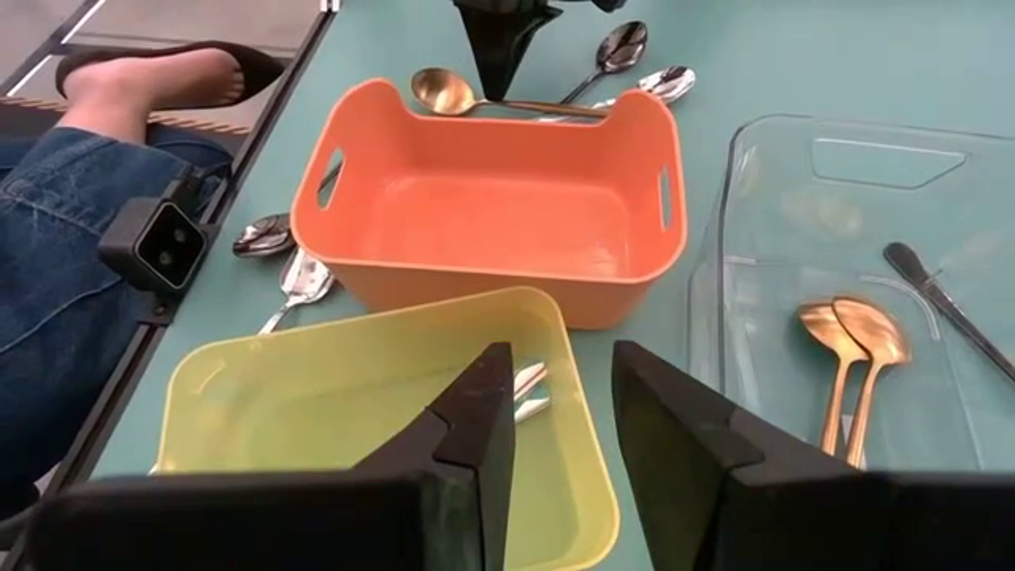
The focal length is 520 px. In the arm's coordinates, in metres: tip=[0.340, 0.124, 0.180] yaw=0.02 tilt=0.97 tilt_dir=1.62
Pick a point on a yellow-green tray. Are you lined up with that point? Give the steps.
Yellow-green tray: at (365, 416)
Going straight down, the gripper lands at: (542, 525)
Error right in the picture ≈ -0.097 m
Error up in the picture ≈ 0.056 m
Picture right, in the arm's axes = (cos(yaw), sin(yaw)) = (cos(0.02), sin(0.02)) = (1.000, 0.020)
Picture up, in the arm's axes = (-sin(yaw), cos(yaw)) = (-0.020, 1.000)
Move = error right × picture right + error up × picture up = -0.097 × (1.000, 0.020) + 0.056 × (-0.020, 1.000) = (-0.098, 0.054) m
New position = tip + move = (0.340, 0.124) + (-0.098, 0.054) = (0.242, 0.178) m
Distance to move = √((-0.098)² + 0.054²) = 0.112 m
Lined up (within 0.02 m)? 0.112 ≥ 0.02, so no
